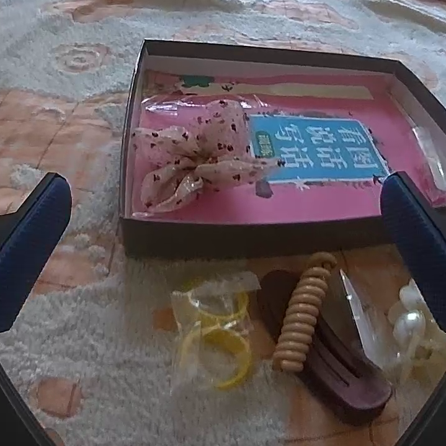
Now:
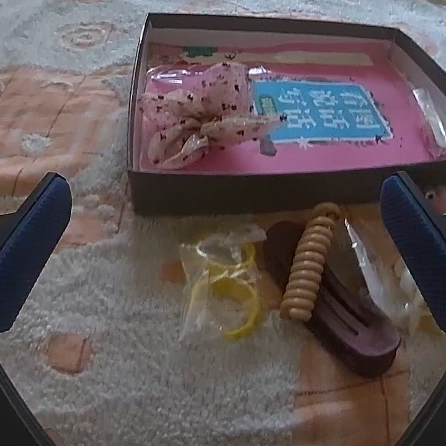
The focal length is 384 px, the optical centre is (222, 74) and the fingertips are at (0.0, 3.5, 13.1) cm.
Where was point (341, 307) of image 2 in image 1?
[333, 358]
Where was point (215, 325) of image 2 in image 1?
[206, 377]
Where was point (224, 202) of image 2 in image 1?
[217, 249]
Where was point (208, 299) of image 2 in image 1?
[200, 351]
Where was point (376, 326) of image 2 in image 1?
[367, 378]
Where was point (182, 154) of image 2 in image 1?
[175, 197]
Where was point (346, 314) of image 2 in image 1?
[338, 364]
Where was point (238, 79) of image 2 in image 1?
[235, 118]
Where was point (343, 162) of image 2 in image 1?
[341, 210]
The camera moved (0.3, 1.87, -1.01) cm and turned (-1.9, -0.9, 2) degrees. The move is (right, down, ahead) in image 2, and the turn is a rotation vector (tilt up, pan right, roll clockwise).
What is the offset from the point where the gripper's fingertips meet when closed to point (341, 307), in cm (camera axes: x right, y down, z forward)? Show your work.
Match in image 1: (333, 358)
Lens distortion: too large to triangulate
Depth ≈ 16.8 cm
Right of the camera ≈ 6.3 cm
Down from the camera ≈ 12.3 cm
Offset = (right, down, depth) - fingertips = (6.3, 12.3, 16.8) - (0.0, 3.5, 13.1) = (6.3, 8.8, 3.7) cm
Is that point where the fingertips would close? no
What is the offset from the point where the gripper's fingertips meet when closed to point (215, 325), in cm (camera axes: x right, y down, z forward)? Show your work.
Match in image 1: (206, 377)
Lens distortion: too large to triangulate
Depth ≈ 15.3 cm
Right of the camera ≈ -0.3 cm
Down from the camera ≈ 11.9 cm
Offset = (right, down, depth) - fingertips = (-0.3, 11.9, 15.3) - (0.0, 3.5, 13.1) = (-0.3, 8.4, 2.2) cm
Is that point where the fingertips would close? no
